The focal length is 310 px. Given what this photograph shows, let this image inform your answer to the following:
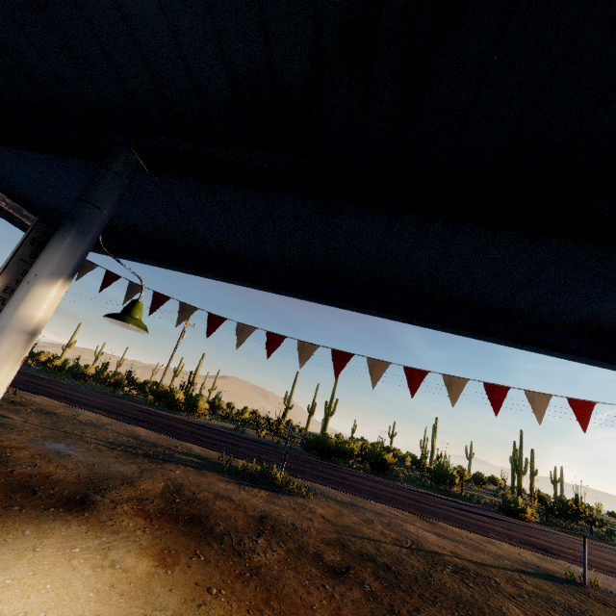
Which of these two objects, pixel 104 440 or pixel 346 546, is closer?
pixel 346 546

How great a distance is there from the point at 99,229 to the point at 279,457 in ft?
47.8

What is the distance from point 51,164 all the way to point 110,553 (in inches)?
195

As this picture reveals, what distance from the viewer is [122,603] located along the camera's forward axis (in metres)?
3.19

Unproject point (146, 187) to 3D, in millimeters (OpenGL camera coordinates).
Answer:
(-1976, 1481, -3775)

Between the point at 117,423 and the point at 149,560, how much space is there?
982 cm

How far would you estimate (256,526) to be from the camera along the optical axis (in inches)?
236

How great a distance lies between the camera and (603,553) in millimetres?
13414

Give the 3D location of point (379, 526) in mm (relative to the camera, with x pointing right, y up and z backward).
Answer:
(1868, -5704, -8023)

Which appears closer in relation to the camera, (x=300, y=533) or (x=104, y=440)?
(x=300, y=533)

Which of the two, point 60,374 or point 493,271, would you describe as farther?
point 60,374

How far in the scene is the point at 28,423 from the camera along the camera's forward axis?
8.57 metres

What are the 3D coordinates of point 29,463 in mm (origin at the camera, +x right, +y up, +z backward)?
(-5368, -2995, -5934)

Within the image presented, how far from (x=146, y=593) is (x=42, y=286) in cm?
348

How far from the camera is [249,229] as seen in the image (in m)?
4.02

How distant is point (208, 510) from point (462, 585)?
5.02m

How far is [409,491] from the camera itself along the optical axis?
16.1 m

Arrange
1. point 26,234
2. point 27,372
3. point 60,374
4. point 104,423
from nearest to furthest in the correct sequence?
point 26,234 < point 104,423 < point 27,372 < point 60,374

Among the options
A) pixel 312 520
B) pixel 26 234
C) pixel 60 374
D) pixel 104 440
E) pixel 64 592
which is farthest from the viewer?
pixel 60 374

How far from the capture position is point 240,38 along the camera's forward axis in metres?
1.95

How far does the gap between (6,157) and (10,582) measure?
4.89 m

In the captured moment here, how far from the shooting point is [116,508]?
4973mm

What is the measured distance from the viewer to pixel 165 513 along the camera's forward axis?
5.40 metres
